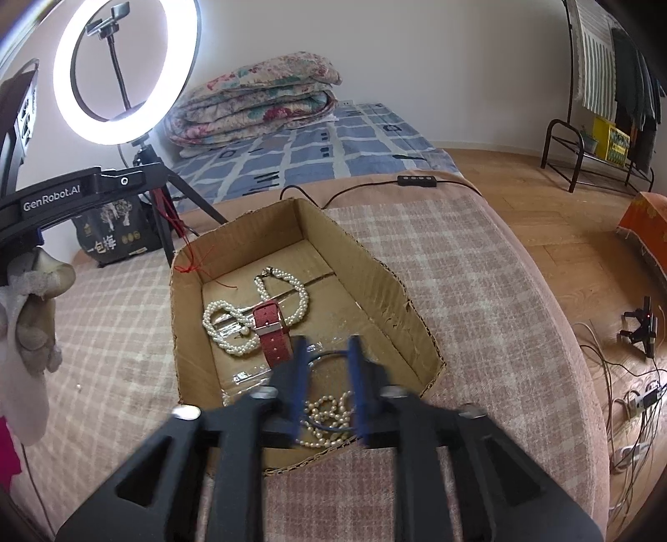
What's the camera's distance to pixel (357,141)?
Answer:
Depth: 0.662 metres.
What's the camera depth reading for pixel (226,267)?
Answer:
I'd say 0.307 metres.
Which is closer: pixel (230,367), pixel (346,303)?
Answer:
Looks like pixel (230,367).
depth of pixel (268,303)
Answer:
The depth is 0.196 metres.
